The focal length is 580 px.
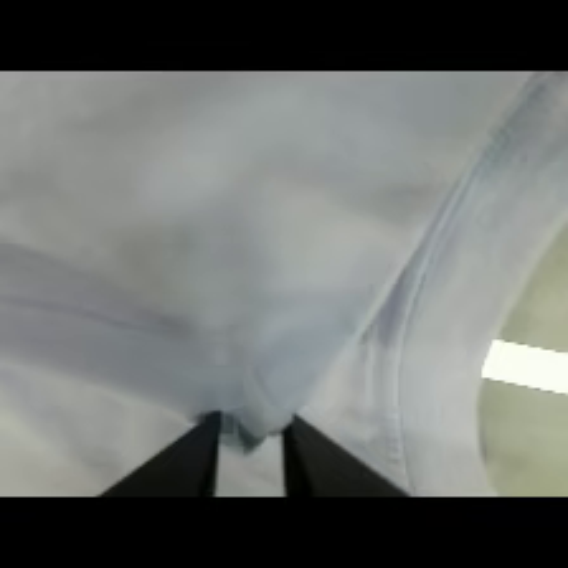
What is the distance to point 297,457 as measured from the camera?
16.2 cm

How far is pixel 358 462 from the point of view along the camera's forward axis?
15.1 centimetres

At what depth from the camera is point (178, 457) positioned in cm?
15.3

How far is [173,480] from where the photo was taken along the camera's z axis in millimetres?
138
